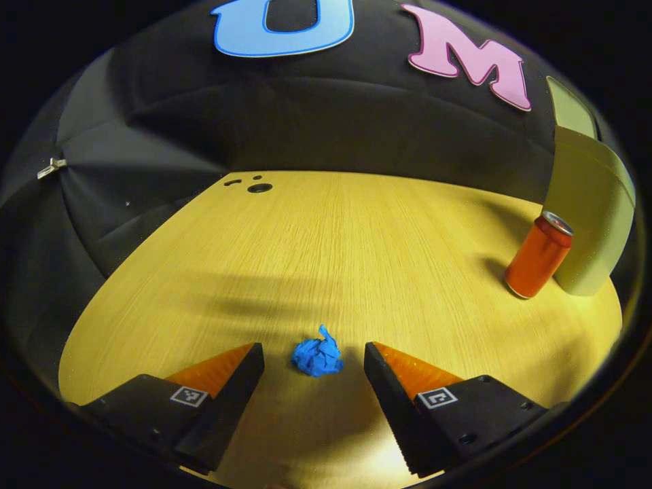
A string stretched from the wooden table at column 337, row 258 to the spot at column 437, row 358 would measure 6.6 inches.
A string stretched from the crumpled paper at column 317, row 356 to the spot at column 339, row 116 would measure 18.1 inches.
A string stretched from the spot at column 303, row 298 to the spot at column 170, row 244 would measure 8.9 inches.
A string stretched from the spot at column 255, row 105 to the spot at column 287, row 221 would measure 12.0 inches.
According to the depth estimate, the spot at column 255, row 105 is 13.7 inches from the camera.
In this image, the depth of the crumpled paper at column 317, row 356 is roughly 5.5 inches.
